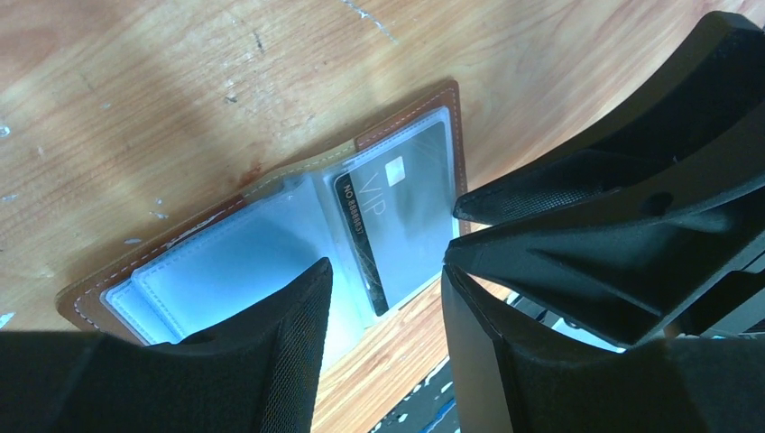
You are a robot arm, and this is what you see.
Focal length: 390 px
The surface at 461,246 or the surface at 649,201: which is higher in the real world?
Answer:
The surface at 649,201.
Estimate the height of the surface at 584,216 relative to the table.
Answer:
2.9 inches.
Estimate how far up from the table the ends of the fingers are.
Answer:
1.2 inches.
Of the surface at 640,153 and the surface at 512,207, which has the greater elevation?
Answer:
The surface at 640,153.
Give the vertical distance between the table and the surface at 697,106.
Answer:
3.1 inches.
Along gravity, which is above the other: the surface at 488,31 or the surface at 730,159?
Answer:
The surface at 730,159.
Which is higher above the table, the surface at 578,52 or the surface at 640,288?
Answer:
The surface at 640,288.
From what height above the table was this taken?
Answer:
4.8 inches.
